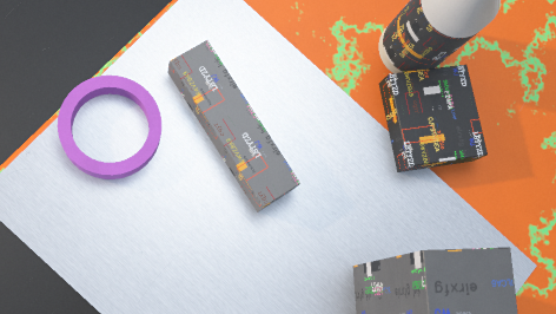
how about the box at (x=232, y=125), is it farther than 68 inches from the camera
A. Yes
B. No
B
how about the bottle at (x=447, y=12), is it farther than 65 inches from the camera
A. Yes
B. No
B
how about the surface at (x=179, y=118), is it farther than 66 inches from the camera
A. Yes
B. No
B
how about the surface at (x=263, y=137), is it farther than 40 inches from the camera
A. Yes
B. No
B
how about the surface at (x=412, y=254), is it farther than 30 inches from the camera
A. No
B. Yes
A
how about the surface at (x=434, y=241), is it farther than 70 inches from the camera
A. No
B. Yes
A
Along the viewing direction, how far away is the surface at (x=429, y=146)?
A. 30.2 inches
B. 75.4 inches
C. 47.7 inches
A
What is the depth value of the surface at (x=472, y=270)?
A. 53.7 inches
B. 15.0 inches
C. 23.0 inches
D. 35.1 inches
C
